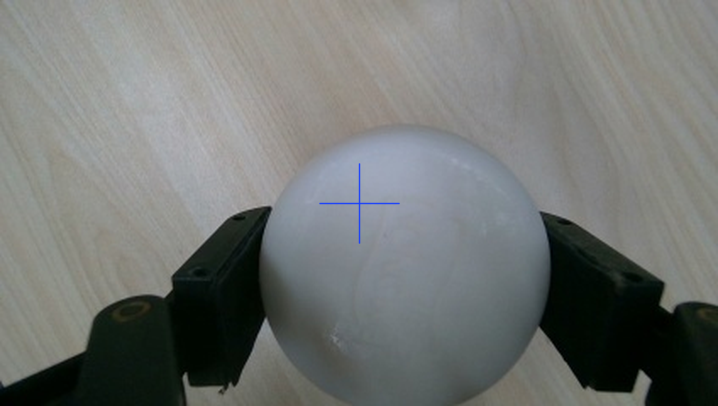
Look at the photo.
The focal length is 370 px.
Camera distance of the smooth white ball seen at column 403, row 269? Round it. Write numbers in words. seven centimetres
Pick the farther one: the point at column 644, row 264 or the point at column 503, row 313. the point at column 644, row 264
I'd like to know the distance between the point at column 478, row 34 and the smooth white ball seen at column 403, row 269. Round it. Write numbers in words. twelve centimetres
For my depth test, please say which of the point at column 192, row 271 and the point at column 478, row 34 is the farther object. the point at column 478, row 34
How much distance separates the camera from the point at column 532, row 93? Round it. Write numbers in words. fifteen centimetres
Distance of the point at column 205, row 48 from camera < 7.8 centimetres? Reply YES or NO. NO
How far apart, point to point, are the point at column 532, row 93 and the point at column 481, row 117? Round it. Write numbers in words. two centimetres
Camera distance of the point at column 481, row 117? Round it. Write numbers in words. fifteen centimetres
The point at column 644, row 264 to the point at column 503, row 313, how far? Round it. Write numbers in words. twelve centimetres
